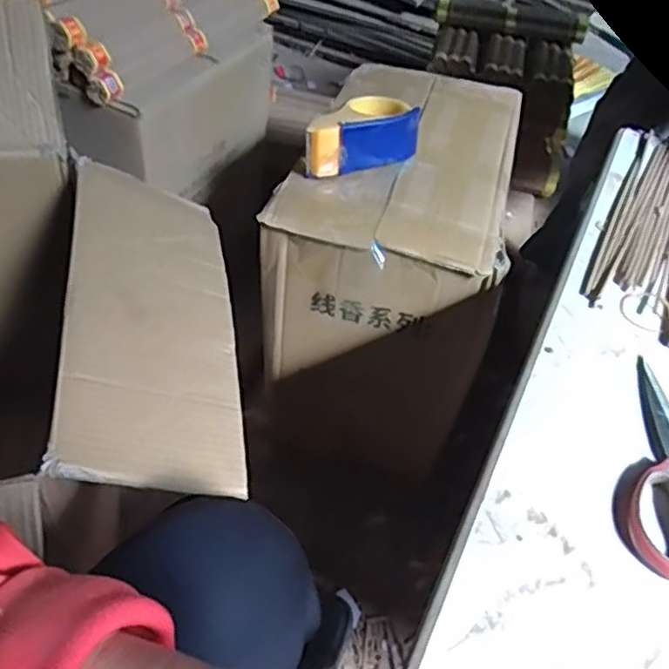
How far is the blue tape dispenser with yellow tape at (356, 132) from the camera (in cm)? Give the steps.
Endpoints: (305, 145), (419, 125)
Real size ~ 13.9 cm
Apparent size = sqrt((419 - 305)**2 + (145 - 125)**2) = 116 px
Focal length ~ 670 px
Depth = focal length * real size / apparent size = 670 * 13.9 / 116 = 80.3 cm
